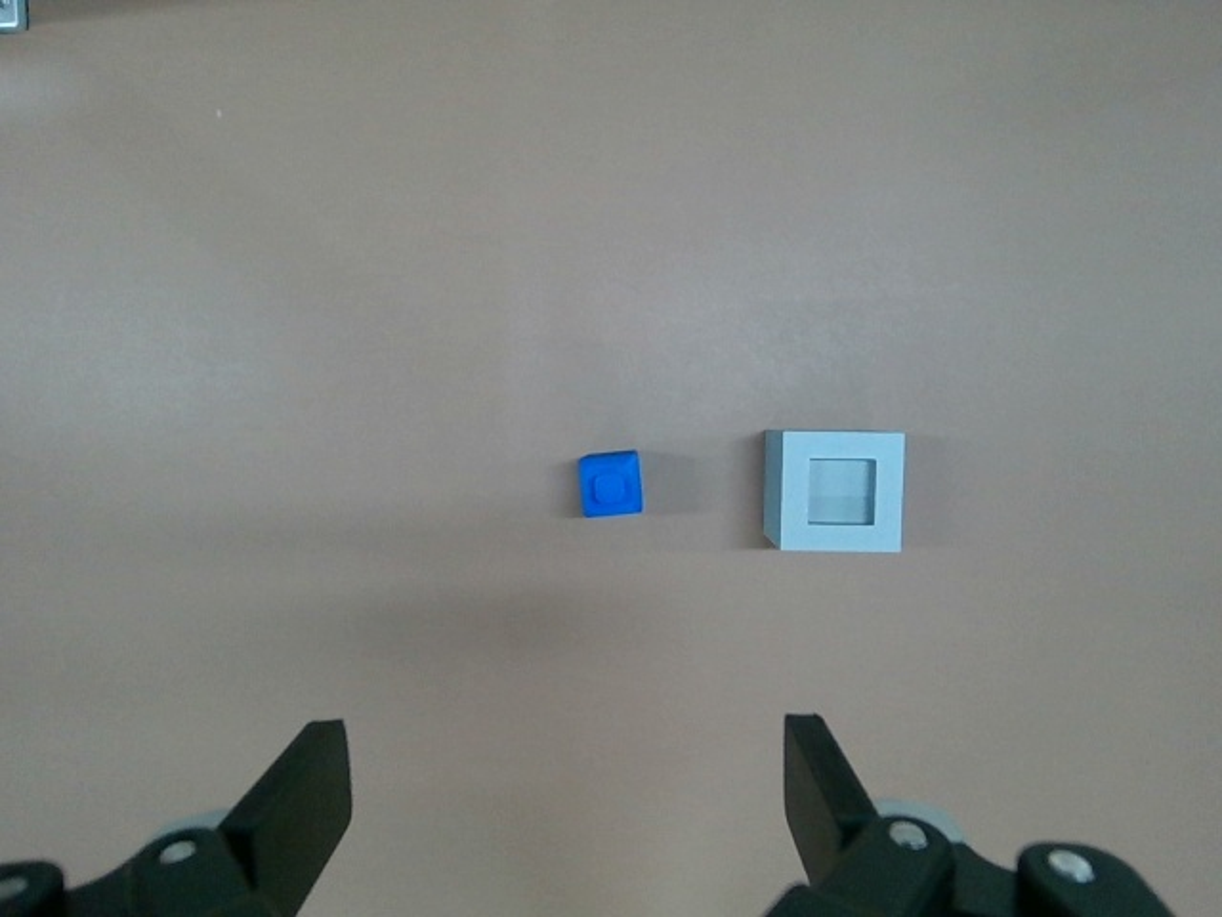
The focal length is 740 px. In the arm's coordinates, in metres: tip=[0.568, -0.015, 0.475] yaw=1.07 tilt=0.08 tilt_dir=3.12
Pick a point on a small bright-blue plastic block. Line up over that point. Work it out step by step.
Small bright-blue plastic block: at (608, 476)
Where the gripper would land: (629, 497)
Error right in the picture ≈ -0.016 m
Error up in the picture ≈ 0.017 m
Picture right, in the arm's axes = (cos(yaw), sin(yaw)) = (cos(1.07), sin(1.07)) = (0.480, 0.877)
Picture up, in the arm's axes = (-sin(yaw), cos(yaw)) = (-0.877, 0.480)
Move = error right × picture right + error up × picture up = -0.016 × (0.480, 0.877) + 0.017 × (-0.877, 0.480) = (-0.023, -0.006) m
Target = tip + move = (0.568, -0.015) + (-0.023, -0.006) = (0.545, -0.021) m
Distance to move = √((-0.023)² + (-0.006)²) = 0.024 m
Lined up to begin with (within 0.02 m)? 0.024 ≥ 0.02, so no
